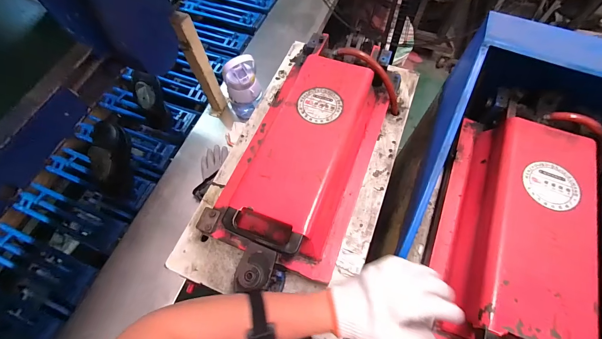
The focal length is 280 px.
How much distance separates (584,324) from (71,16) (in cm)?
94.8

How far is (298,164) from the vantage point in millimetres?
540

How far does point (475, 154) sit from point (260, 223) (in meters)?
0.504

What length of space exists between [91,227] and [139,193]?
0.347 metres

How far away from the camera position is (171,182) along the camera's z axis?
33.06 inches

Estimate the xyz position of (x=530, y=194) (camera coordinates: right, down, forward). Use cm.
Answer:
(41.8, 4.6, 50.5)

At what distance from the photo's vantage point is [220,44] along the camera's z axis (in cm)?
110.6

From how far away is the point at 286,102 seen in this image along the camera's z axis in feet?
1.999

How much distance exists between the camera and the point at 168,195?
0.821 meters

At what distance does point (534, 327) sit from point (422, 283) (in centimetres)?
20.8

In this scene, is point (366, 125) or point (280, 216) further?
point (366, 125)

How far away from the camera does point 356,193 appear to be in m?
0.607

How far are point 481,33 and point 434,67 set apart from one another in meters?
1.514

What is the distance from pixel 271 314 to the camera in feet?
1.161

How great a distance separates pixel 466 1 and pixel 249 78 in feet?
5.042

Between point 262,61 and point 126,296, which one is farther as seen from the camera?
point 262,61

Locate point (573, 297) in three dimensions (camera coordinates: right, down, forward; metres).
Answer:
(0.423, 0.198, 0.429)

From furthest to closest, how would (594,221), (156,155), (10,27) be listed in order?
(156,155)
(10,27)
(594,221)

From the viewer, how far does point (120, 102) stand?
1027 millimetres

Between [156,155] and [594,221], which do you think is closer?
[594,221]

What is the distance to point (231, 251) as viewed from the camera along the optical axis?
0.602 metres

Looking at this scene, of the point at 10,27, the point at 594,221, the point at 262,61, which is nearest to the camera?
the point at 594,221

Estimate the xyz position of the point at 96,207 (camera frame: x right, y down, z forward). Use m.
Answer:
(-0.754, 0.139, 1.023)
